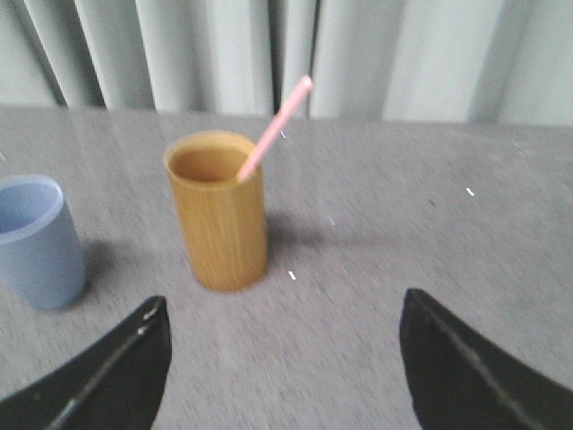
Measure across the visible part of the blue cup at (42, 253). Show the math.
True size ≈ 12.2 cm
Edge pixels: (42, 176), (42, 309)
Size in pixels = 309 - 176 = 133 px
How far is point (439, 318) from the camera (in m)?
0.095
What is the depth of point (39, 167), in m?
0.589
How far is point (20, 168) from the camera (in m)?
0.587
